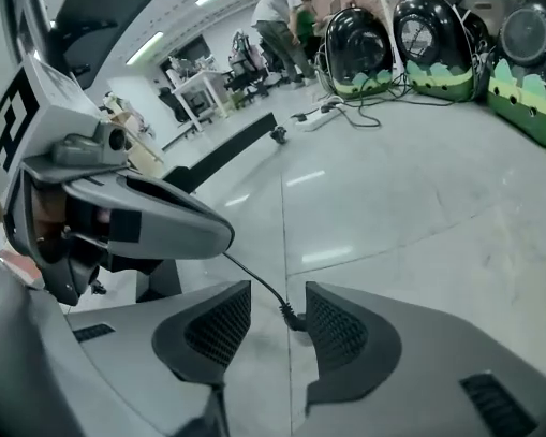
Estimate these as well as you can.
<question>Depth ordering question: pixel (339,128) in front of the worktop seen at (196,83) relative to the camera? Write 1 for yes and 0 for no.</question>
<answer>1</answer>
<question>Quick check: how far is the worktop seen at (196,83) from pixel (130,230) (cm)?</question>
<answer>My estimate is 282.3 cm.</answer>
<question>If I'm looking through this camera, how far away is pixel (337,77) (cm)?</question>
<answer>Around 55.8 cm.</answer>
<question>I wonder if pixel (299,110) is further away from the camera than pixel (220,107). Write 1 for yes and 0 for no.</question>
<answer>0</answer>
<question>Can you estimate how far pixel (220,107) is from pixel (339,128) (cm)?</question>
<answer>Estimated: 233.3 cm.</answer>
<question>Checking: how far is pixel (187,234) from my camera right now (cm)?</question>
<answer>I'd estimate 9.1 cm.</answer>
